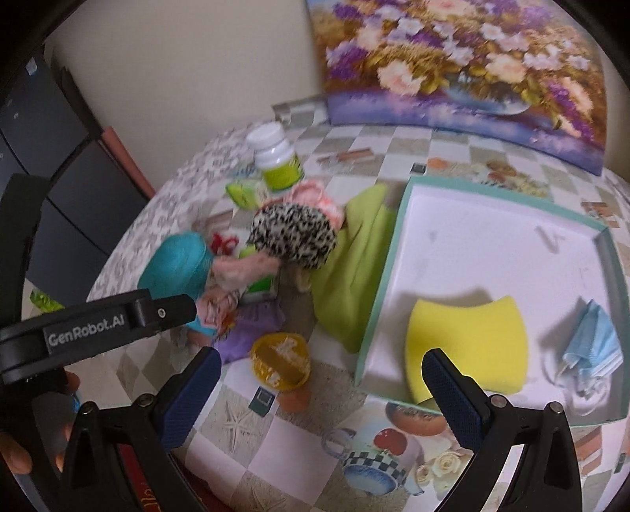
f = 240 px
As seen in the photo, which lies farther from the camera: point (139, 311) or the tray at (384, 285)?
tray at (384, 285)

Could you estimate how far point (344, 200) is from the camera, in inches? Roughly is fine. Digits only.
12

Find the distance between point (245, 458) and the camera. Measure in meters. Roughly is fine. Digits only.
0.16

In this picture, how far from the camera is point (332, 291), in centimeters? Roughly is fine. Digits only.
21

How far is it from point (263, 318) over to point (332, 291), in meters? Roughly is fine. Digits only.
0.06

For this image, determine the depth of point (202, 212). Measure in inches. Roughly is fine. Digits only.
15

